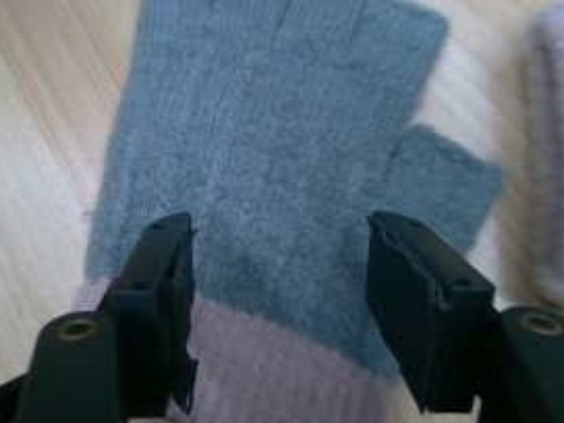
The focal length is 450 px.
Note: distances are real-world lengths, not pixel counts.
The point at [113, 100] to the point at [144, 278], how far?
approx 9 cm
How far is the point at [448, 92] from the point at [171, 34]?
approx 8 cm
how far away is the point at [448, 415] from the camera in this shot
12 cm, roughly.
